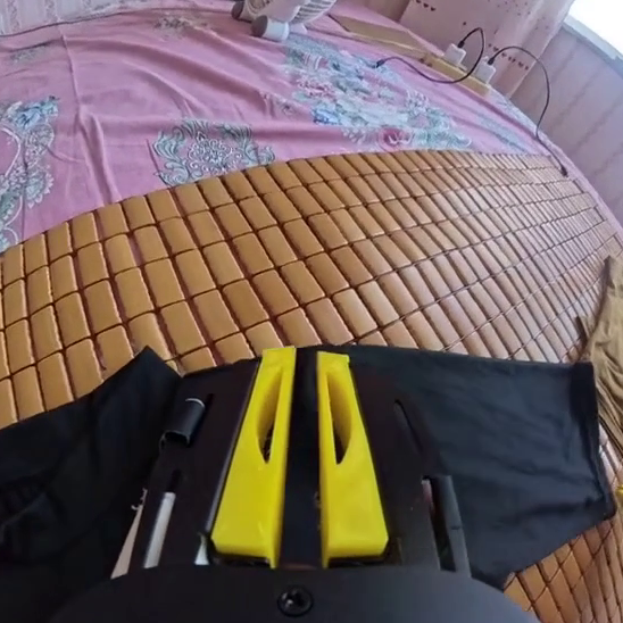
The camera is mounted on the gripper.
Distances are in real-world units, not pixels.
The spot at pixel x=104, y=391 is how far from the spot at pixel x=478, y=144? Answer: approx. 66 cm
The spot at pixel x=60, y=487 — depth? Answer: approx. 14 cm
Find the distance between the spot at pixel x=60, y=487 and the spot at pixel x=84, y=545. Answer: approx. 4 cm
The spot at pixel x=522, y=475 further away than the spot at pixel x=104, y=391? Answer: yes
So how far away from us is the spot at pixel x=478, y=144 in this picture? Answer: approx. 51 cm
